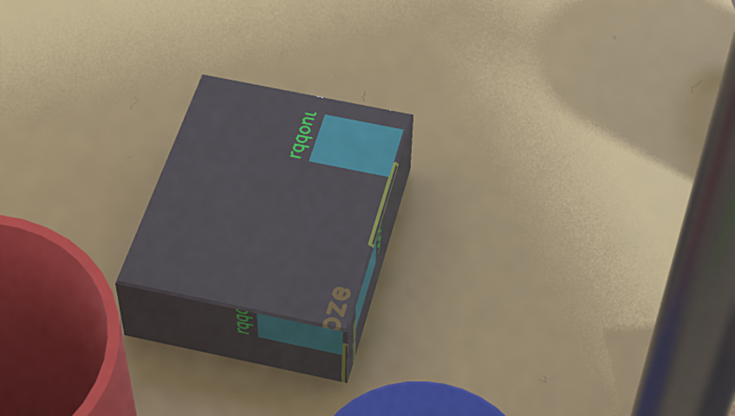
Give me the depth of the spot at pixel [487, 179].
In this image, the depth of the spot at pixel [487, 179] is roughly 58.4 cm.

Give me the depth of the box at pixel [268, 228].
In this image, the depth of the box at pixel [268, 228] is roughly 53.1 cm.

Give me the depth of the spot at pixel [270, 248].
In this image, the depth of the spot at pixel [270, 248] is roughly 52.6 cm.

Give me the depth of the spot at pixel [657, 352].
In this image, the depth of the spot at pixel [657, 352] is roughly 33.6 cm.

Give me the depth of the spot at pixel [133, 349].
In this image, the depth of the spot at pixel [133, 349] is roughly 53.7 cm.

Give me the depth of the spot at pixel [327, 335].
In this image, the depth of the spot at pixel [327, 335] is roughly 51.1 cm.

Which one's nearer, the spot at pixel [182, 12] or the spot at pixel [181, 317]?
Of the spot at pixel [182, 12] and the spot at pixel [181, 317], the camera is closer to the spot at pixel [181, 317].

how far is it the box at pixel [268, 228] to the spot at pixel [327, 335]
Measured point to point, the box at pixel [268, 228] and the spot at pixel [327, 335] are 4.3 cm apart.

